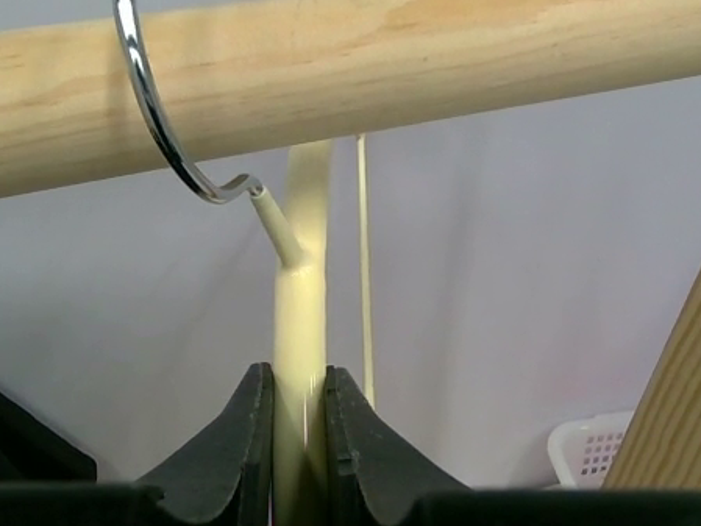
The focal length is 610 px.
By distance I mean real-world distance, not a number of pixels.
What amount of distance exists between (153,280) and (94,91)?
25.9 cm

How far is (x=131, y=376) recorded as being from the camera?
0.394 meters

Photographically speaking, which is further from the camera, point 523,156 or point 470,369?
point 470,369

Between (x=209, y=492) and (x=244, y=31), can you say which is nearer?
(x=209, y=492)

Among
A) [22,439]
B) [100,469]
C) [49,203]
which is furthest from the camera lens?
[100,469]

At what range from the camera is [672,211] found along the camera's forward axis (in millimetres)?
474

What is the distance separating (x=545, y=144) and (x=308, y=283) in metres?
0.295

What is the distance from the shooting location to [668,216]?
0.477m

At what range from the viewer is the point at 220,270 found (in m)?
0.368

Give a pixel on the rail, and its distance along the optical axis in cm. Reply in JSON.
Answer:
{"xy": [439, 50], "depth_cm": 12.8}

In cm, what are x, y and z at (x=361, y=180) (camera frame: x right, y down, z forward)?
(0.6, -4.8, 36.2)

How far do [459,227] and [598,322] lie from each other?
196 millimetres

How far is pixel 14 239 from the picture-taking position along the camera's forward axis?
1.029 ft

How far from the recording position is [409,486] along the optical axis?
77 millimetres

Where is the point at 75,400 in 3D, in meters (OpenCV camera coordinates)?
(-0.184, 0.092, 0.390)

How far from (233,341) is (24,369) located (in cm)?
13.2

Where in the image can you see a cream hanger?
(300, 300)

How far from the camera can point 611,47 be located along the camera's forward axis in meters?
0.137

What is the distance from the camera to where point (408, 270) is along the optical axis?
418 mm
